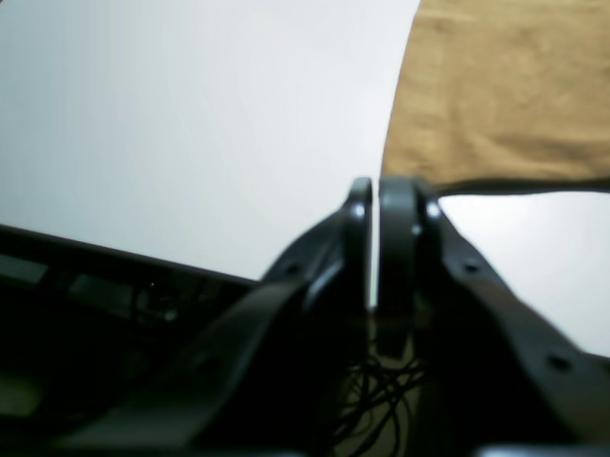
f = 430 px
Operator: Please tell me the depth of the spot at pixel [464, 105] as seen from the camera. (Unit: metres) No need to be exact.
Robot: 0.19m
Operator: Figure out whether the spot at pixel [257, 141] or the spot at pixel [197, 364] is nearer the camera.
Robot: the spot at pixel [197, 364]
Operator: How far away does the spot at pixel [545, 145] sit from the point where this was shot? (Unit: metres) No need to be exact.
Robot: 0.17m
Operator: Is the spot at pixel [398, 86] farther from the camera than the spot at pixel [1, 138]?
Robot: no
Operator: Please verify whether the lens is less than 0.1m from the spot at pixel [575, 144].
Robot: no
